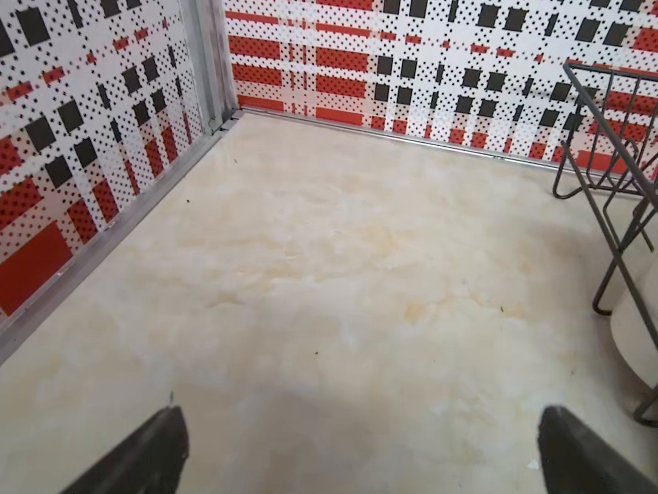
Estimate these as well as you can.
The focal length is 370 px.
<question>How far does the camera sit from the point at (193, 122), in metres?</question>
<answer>Maybe 0.505 m.</answer>
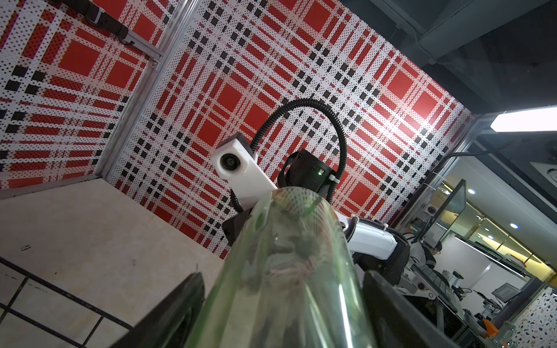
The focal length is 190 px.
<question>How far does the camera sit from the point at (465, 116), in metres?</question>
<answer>Maybe 0.702 m.</answer>
